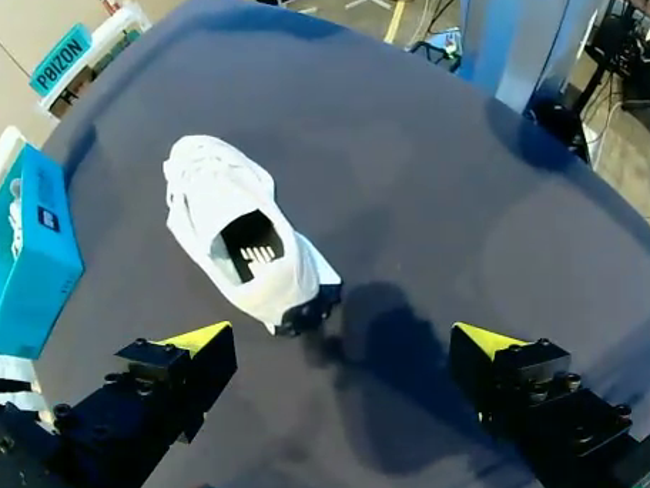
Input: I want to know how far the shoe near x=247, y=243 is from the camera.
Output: 30.7 centimeters
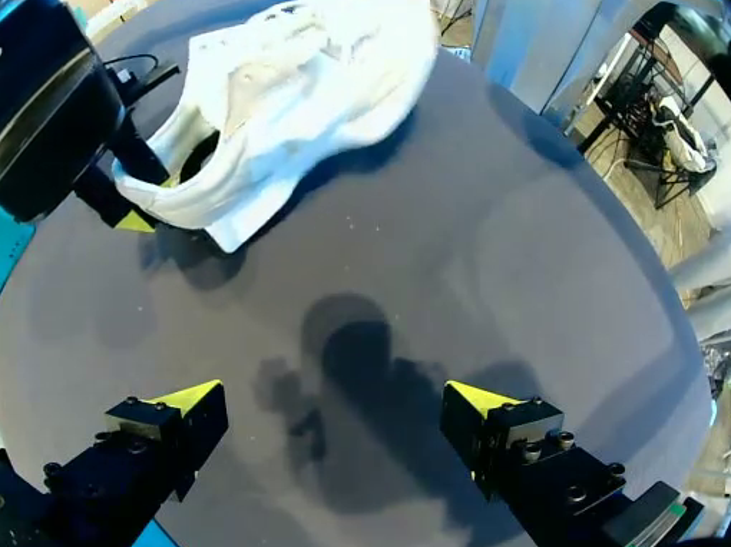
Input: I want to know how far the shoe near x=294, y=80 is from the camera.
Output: 16.4 centimeters
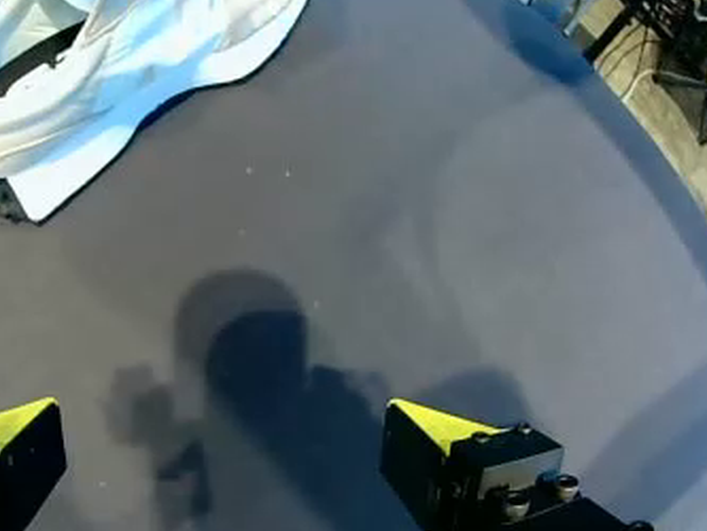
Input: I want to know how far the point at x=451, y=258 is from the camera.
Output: 26.1 centimeters
